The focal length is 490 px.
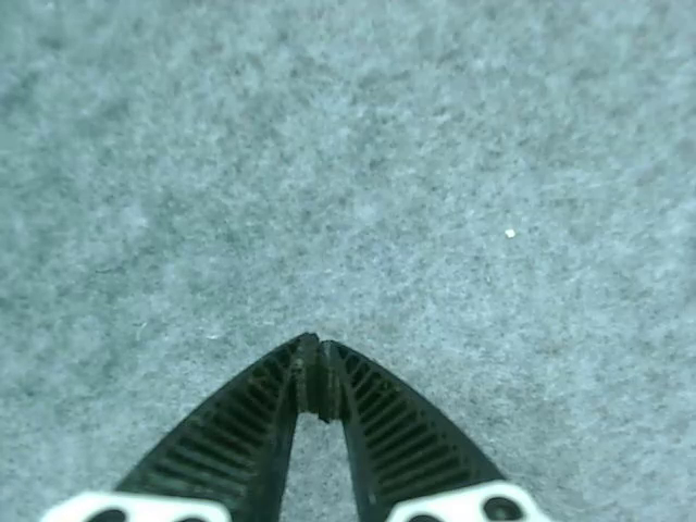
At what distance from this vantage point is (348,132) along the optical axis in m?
0.117

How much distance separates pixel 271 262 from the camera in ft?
0.418

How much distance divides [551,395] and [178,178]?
4.54 inches

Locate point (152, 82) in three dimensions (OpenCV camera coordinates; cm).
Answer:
(-4.8, -4.2, 11.5)

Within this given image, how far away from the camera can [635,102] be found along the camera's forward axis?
0.376ft

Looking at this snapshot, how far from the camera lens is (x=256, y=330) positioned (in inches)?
5.26

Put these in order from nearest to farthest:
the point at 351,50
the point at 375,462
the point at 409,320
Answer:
the point at 375,462 < the point at 351,50 < the point at 409,320

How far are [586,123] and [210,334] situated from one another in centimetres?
10.9

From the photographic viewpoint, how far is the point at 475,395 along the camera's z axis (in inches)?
5.46

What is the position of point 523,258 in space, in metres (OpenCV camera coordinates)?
(0.042, -0.001, 0.126)

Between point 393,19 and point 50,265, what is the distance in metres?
0.106

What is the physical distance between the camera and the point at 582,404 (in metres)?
0.138

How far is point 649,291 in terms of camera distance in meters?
0.129

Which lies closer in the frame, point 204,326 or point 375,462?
point 375,462

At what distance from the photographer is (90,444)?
5.74 inches

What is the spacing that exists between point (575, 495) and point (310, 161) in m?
0.124

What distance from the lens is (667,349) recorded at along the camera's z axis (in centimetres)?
13.4

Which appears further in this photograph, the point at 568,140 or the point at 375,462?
the point at 568,140

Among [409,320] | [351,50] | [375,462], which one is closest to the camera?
[375,462]

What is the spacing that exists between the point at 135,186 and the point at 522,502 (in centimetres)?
10.8

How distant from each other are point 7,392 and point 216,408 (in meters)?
0.086

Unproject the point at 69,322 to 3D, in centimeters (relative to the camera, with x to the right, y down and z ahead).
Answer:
(-7.9, 1.7, 13.4)
